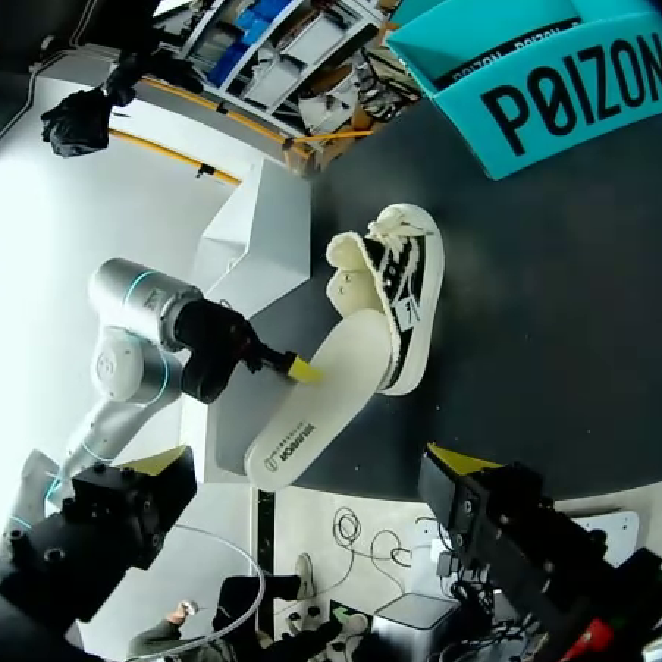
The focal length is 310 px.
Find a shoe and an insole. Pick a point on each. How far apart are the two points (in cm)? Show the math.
Shoe: pixel (303, 562), depth ≈ 139.2 cm
Insole: pixel (353, 357), depth ≈ 34.2 cm
Offset in the image plane ≈ 118.9 cm
Depth offset = 139.2 - 34.2 = 105.0 cm
Straight-line distance = √(offset in the image plane² + depth offset²) = √(118.9² + 105.0²) = 158.6 cm
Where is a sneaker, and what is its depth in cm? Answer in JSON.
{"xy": [388, 269], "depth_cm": 32.2}
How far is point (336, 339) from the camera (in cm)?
35.7
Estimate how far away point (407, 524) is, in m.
1.037
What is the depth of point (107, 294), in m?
0.375
